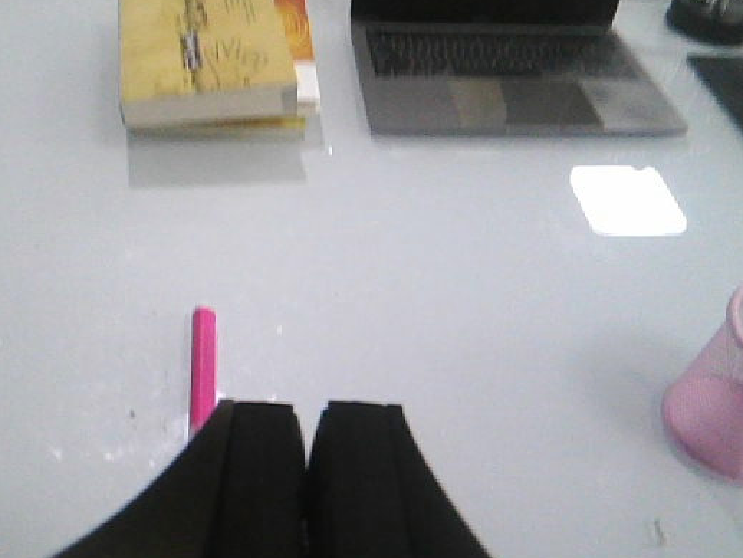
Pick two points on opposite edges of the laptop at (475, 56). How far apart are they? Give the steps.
Real span ≈ 28.9 cm
Endpoints: (355, 56), (633, 56)
Span in pixels = 633 − 355 = 278 px
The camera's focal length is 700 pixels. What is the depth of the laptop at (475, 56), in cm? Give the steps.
Depth = focal length × real span / span in pixels = 700 × 28.9 / 278 = 72.8 cm
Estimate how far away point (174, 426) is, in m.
0.435
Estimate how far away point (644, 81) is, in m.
0.705
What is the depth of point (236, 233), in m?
0.552
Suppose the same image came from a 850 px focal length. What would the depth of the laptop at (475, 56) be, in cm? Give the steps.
Depth = focal length × real span / span in pixels = 850 × 28.9 / 278 = 88.4 cm
